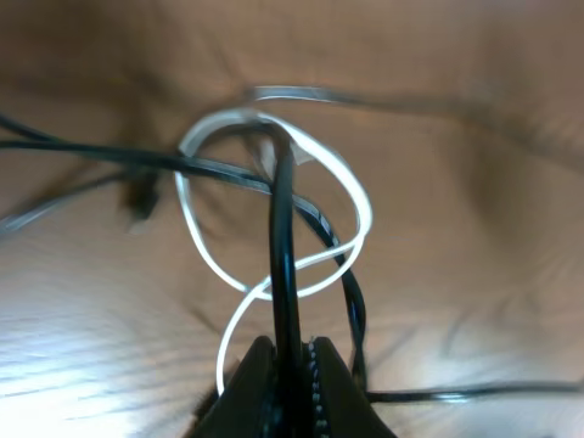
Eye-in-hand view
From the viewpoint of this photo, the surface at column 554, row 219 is 20.0 in away.
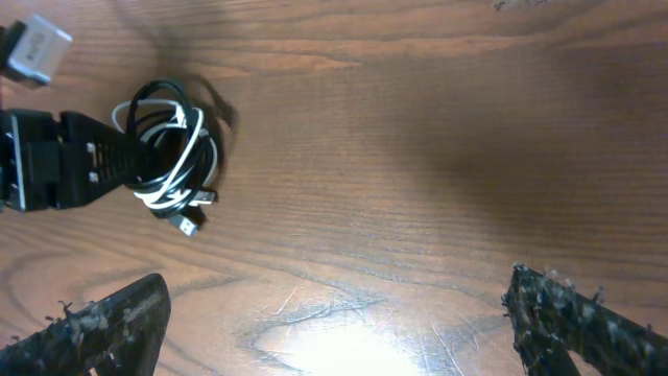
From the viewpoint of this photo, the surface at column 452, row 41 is 10.1 in away.
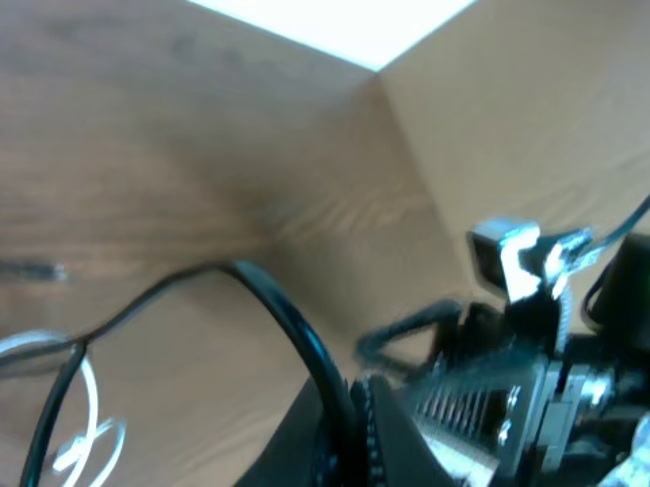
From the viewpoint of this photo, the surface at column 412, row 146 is 38.1 in away.
